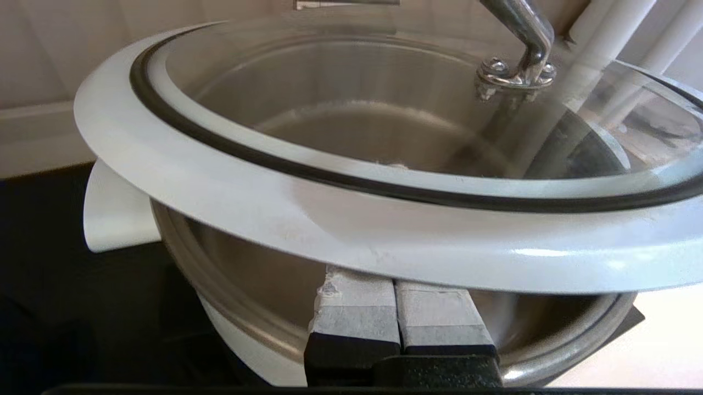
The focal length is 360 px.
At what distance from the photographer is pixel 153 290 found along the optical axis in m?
0.27

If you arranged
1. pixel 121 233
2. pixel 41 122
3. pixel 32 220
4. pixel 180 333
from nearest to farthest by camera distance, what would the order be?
pixel 121 233
pixel 180 333
pixel 32 220
pixel 41 122

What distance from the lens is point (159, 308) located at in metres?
0.26

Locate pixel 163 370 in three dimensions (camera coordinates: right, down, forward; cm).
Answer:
(-12.7, 11.3, 23.7)

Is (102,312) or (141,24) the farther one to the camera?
(141,24)

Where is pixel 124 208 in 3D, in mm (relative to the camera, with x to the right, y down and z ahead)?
(-132, 4, 204)

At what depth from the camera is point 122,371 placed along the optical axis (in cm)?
23.4

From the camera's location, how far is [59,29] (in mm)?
345

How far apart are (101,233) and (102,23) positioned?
0.28 metres

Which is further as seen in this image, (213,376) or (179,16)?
(179,16)

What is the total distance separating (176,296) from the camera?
0.27 m

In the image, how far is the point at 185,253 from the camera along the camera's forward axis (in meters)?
0.15

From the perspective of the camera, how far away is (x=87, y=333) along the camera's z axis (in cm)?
24.6

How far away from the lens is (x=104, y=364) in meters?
0.23

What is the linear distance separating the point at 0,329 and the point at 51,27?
0.920ft

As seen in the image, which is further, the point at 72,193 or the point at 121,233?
the point at 72,193

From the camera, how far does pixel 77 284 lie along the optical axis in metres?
0.27

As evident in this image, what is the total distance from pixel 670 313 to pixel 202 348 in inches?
15.28

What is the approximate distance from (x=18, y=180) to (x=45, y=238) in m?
0.09

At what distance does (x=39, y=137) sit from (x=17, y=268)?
0.16 m

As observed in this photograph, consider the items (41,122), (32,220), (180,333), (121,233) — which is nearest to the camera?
(121,233)

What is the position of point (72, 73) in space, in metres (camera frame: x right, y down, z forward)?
(-0.296, -0.137, 0.373)

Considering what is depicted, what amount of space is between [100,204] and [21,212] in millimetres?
182
